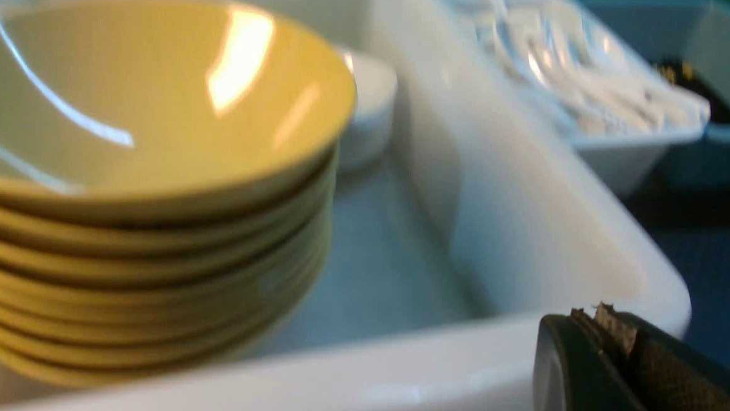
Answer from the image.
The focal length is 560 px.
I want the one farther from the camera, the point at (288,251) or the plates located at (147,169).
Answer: the plates located at (147,169)
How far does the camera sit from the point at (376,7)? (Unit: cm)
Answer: approx. 59.6 cm
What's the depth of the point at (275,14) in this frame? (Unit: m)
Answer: approx. 0.605 m
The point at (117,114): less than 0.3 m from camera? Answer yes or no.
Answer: no
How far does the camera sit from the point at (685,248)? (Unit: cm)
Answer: approx. 49.0 cm
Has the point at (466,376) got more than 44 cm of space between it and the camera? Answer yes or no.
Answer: no
